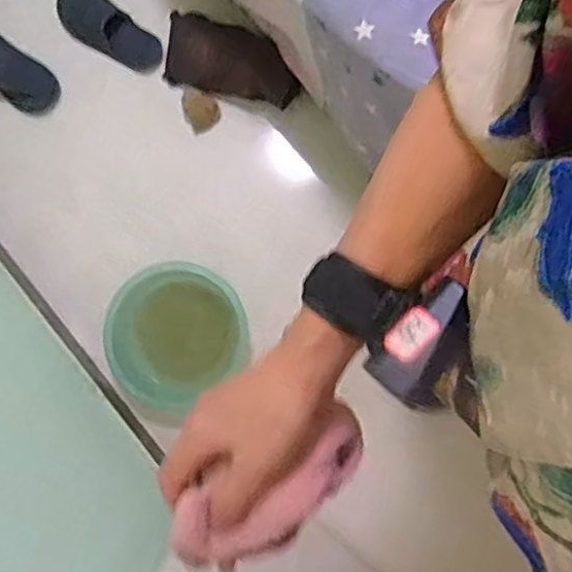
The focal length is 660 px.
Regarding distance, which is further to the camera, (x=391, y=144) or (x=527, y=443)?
(x=391, y=144)

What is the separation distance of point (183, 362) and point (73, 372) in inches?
8.47

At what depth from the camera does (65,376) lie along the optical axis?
1.217m

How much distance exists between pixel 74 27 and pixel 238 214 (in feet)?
1.842

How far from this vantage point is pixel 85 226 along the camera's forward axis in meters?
1.448

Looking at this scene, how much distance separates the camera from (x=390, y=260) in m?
0.372

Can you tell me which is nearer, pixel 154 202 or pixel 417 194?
pixel 417 194

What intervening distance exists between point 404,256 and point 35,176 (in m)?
1.259

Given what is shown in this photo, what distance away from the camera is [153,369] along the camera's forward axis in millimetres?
1304

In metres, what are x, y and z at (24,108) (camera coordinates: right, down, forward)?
(-0.591, -0.401, 1.427)

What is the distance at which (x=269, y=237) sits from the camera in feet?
4.909

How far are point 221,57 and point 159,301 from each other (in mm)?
539

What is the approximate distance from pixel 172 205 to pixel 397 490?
76.0 cm

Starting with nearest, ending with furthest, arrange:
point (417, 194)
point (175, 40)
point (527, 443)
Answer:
1. point (527, 443)
2. point (417, 194)
3. point (175, 40)

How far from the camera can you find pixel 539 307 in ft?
0.915

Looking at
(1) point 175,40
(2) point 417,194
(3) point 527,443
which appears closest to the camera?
(3) point 527,443

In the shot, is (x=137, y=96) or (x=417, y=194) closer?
(x=417, y=194)

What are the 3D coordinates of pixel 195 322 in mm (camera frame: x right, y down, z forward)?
(-186, 71, 1329)

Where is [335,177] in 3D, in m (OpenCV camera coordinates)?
(0.107, -0.243, 1.467)

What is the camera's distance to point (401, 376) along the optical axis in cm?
36.4

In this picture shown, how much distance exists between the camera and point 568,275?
10.29 inches

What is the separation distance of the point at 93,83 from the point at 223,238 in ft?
1.503

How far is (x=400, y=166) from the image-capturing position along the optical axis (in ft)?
1.190
